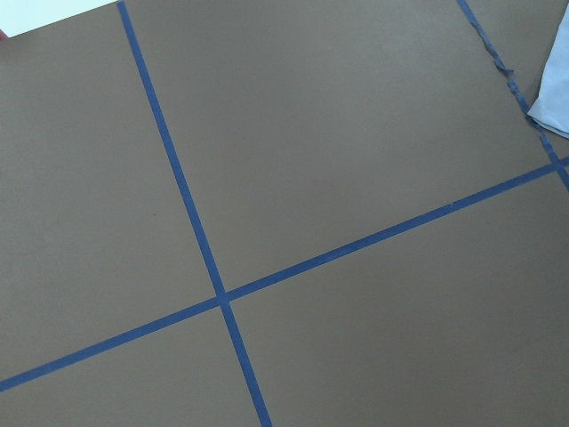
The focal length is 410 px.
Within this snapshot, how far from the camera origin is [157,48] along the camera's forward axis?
20.12 inches

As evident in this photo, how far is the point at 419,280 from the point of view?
1.437 feet

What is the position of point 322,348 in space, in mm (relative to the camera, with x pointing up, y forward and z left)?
(-135, 423, -38)

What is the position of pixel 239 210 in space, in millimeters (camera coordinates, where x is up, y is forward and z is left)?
(6, 460, 50)

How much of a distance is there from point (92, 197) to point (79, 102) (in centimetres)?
12.2

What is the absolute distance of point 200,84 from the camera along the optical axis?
49.8 centimetres

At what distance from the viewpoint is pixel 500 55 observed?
1.644 feet

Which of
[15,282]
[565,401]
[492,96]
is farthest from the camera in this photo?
[492,96]

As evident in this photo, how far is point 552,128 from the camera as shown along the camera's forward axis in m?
0.476

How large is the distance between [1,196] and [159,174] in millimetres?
181

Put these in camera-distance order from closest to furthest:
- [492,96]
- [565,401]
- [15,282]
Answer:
[565,401] < [15,282] < [492,96]

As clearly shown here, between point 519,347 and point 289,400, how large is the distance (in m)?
0.240

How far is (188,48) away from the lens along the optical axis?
0.510m

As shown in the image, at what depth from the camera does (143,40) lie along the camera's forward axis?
0.514 meters

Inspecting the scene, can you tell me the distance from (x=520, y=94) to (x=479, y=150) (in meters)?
0.091

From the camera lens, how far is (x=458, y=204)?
457mm

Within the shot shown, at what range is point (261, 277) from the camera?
0.441m

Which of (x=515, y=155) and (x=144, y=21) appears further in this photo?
(x=144, y=21)

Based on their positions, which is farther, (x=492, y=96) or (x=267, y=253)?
(x=492, y=96)

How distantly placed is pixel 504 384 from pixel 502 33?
0.409 m

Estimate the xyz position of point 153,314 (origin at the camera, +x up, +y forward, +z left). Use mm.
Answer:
(-103, 434, 138)

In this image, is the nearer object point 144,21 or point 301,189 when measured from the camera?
point 301,189

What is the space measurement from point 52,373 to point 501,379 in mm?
456
